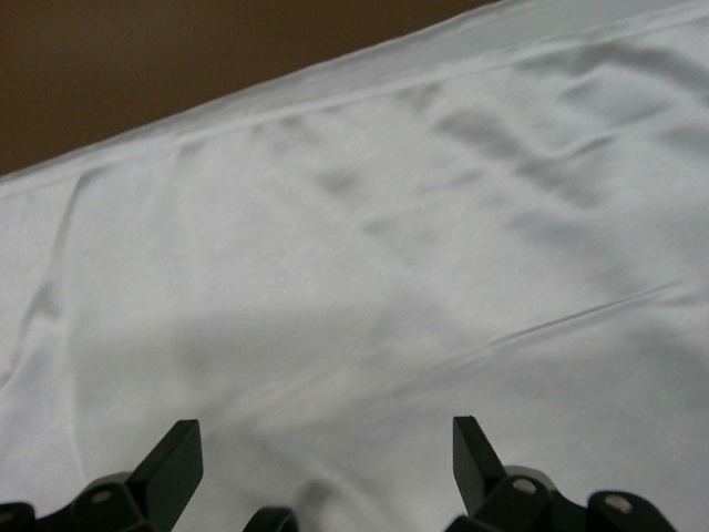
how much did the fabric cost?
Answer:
can't tell from a photo
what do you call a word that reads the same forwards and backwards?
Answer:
it's called a palindrome.
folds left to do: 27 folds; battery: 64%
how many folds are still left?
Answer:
27 folds
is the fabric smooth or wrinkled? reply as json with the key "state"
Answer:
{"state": "wrinkled"}
How far into the scene is the shiny white cloth at (388, 222), counting from the camera?
Answer:
23.4 cm
What distance is the surface at (239, 341) from the camera at?
Answer:
24.5 cm
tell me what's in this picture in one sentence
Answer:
a close view of pale, wrinkled fabric over a brown surface, with black gripper fingers poking in at the bottom edge.
Tell me how far into the scene the surface at (685, 119) sits, measured from the camera.
Answer:
21.4 cm
